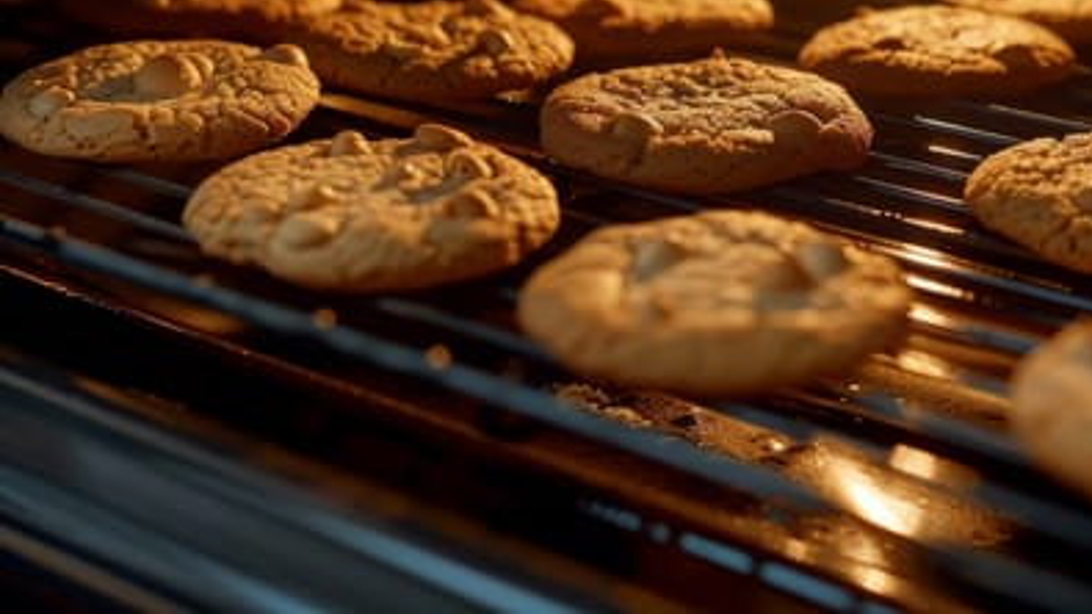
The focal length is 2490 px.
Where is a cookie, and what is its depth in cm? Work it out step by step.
Position in the image: (714, 302)
Opposite edges: (521, 305), (910, 300)
Size in pixels = √((910 − 521)² + (305 − 300)²) = 389 px
Actual size ≈ 7.5 cm
Depth = focal length × actual size / size in pixels = 2490 × 7.5 / 389 = 48.0 cm
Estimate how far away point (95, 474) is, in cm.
48.9
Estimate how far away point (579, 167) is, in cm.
58.6
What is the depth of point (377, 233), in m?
0.508
